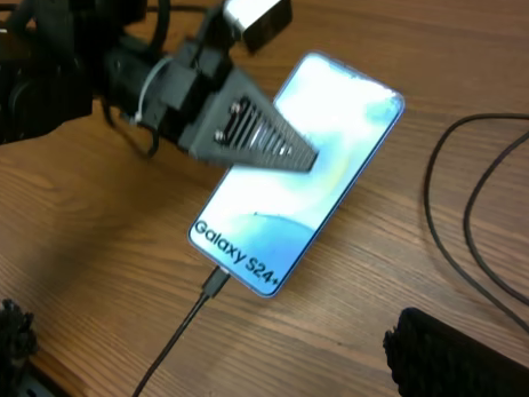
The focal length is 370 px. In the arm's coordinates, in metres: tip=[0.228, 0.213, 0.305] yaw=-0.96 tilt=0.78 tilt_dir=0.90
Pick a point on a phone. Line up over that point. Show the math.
Phone: pixel (267, 212)
Going straight down, the gripper lands at: (300, 314)
Gap right in the image ≈ -0.007 m
Gap up in the image ≈ 0.070 m
Image right, in the arm's axes = (cos(yaw), sin(yaw)) = (cos(-0.96), sin(-0.96)) = (0.574, -0.819)
Image up, in the arm's axes = (-sin(yaw), cos(yaw)) = (0.819, 0.574)
Move = gap right · image right + gap up · image up = -0.007 · (0.574, -0.819) + 0.070 · (0.819, 0.574) = (0.053, 0.046) m
New position = tip + move = (0.228, 0.213) + (0.053, 0.046) = (0.281, 0.259) m
Distance to move = √(0.053² + 0.046²) = 0.070 m
Lined up to begin with (within 0.02 m)? 0.070 ≥ 0.02, so no
